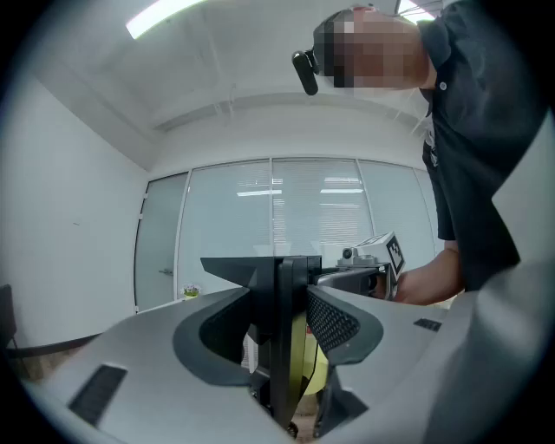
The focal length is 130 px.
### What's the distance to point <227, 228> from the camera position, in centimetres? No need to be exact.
133 cm

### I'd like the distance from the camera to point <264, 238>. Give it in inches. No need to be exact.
50 in

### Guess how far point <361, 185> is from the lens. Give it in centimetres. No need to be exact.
133 cm

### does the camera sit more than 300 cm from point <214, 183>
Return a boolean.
false

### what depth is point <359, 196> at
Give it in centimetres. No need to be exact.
130 cm

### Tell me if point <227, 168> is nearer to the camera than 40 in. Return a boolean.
false

